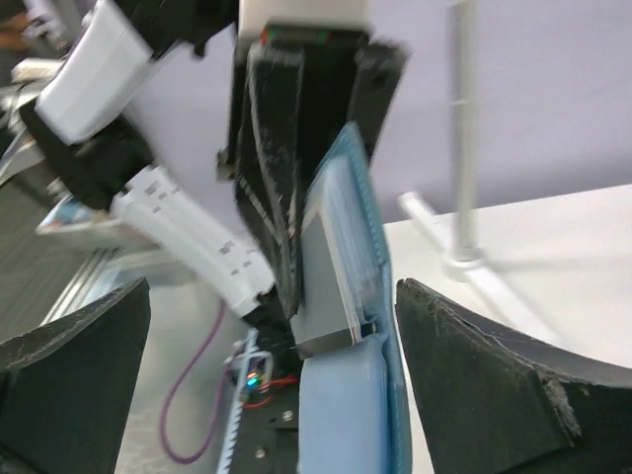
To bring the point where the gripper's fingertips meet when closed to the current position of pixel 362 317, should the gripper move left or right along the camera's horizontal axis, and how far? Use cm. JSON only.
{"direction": "right", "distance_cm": 3.2}

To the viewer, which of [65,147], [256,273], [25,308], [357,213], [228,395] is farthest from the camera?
[25,308]

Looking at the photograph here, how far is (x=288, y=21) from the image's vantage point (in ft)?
0.619

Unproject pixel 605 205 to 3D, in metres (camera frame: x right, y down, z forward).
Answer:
(0.420, -0.045, 0.660)

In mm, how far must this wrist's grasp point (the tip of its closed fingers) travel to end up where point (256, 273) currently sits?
334

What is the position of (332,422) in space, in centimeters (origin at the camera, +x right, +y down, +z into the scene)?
(0.6, 6.6, 15.3)

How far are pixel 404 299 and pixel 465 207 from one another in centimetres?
45.0

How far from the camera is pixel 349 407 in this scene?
0.148 meters

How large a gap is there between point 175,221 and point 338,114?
30.6 cm

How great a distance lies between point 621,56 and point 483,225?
0.280m

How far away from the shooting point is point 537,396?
2.84 inches

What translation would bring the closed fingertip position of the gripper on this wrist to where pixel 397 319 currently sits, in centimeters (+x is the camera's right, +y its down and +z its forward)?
(4.3, 1.1, 0.2)

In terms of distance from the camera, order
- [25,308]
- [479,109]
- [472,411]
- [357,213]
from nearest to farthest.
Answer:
[472,411]
[357,213]
[479,109]
[25,308]

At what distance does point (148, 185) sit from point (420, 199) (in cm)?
47.9

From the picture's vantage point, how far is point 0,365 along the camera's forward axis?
2.73 inches

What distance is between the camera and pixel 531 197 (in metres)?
0.756

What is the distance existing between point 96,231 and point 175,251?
503 millimetres

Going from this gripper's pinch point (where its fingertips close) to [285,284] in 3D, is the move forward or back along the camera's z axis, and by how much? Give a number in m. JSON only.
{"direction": "forward", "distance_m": 0.058}

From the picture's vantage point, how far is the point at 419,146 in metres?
0.712

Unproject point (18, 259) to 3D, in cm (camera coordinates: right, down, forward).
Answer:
(-205.6, 15.4, 275.3)

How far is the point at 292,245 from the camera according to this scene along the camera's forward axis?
19.7 cm

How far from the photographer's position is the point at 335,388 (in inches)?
6.10

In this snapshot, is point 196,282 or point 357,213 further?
point 196,282

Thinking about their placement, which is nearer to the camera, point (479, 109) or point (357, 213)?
point (357, 213)

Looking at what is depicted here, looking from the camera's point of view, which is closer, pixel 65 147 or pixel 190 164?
pixel 65 147

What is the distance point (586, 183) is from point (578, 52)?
221 mm

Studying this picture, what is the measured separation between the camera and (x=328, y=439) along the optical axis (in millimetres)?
153
